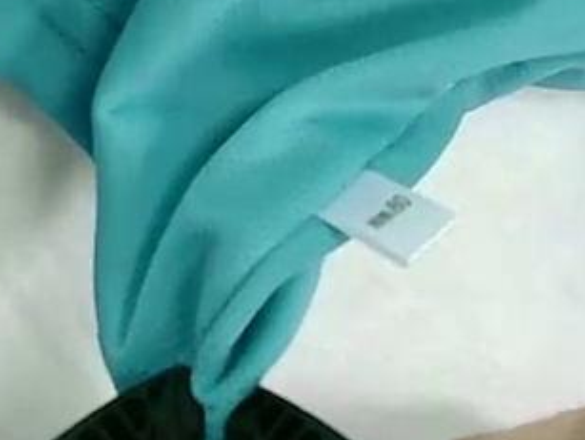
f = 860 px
How much greater is the camera distance to the spot at pixel (578,324) than to the spot at pixel (271,153)? -> 7.5 cm
How far apart are the spot at pixel (578,324) and the small white tag at (385,216) in real space, point to point? -> 9.6 cm
Guess how far the small white tag at (385,216) is from the lens. -> 13.6 cm
What's the distance to the spot at pixel (498,12) from the camera position? -> 14.9 cm
Tell me: the spot at pixel (454,427) or the spot at pixel (389,122), which is nearer the camera? -> The spot at pixel (389,122)
The spot at pixel (94,105) is how far from the spot at pixel (345,159)? -> 4.1 cm
Looking at this photo, what's the depth of the spot at pixel (345,159)? -> 14.1 cm
Range to the spot at pixel (94,105)? -> 13.4 cm
